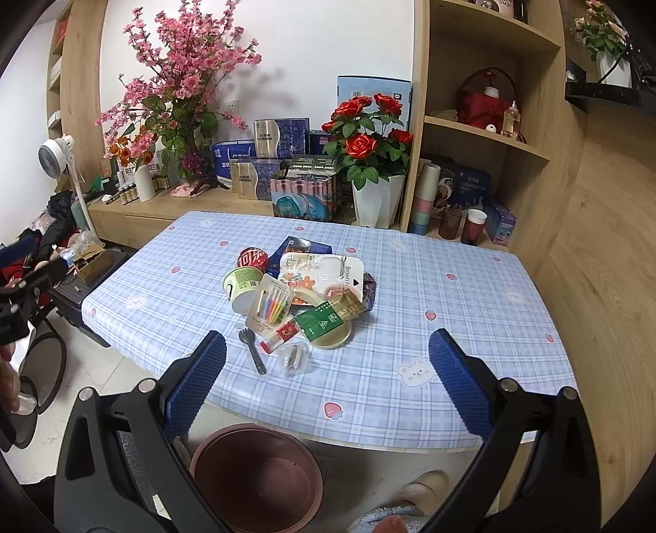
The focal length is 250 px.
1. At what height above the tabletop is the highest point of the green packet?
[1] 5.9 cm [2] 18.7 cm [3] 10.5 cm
[1]
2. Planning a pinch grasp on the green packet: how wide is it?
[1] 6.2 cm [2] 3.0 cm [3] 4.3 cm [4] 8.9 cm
[1]
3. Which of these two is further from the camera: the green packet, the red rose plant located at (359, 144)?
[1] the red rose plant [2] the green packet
[1]
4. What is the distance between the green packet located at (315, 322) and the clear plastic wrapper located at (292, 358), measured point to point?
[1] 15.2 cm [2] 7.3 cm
[2]
